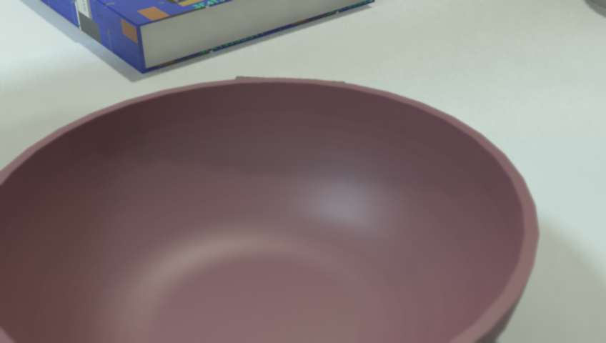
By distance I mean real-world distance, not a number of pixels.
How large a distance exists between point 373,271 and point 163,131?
7.2 cm

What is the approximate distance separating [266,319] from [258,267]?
2.1cm

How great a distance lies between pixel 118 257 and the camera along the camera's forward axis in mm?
229

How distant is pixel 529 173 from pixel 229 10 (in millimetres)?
153

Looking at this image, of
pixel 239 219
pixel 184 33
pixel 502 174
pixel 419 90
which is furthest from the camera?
pixel 184 33

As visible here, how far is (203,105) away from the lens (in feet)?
0.809

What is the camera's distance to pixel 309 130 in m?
0.249

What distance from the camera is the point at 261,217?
246mm

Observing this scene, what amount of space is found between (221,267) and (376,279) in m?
0.042

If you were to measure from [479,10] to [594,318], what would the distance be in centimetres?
21.2

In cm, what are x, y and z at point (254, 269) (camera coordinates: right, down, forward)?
(-1.3, 2.7, 23.2)

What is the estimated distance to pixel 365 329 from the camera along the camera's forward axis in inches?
8.31

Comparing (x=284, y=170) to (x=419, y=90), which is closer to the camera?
(x=284, y=170)

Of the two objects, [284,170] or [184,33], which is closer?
[284,170]

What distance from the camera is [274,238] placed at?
243mm

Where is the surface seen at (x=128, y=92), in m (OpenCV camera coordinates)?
(-0.069, -0.031, 0.335)

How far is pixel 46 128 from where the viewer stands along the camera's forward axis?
312 mm

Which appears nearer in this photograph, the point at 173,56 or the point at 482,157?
the point at 482,157

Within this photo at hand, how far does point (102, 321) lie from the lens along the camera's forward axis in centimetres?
21.1

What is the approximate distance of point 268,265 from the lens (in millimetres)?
234

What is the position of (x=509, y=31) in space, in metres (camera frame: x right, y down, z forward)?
(0.091, -0.062, 0.375)

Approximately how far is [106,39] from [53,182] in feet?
0.524

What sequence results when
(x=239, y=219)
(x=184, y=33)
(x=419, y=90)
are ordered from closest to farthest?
(x=239, y=219), (x=419, y=90), (x=184, y=33)
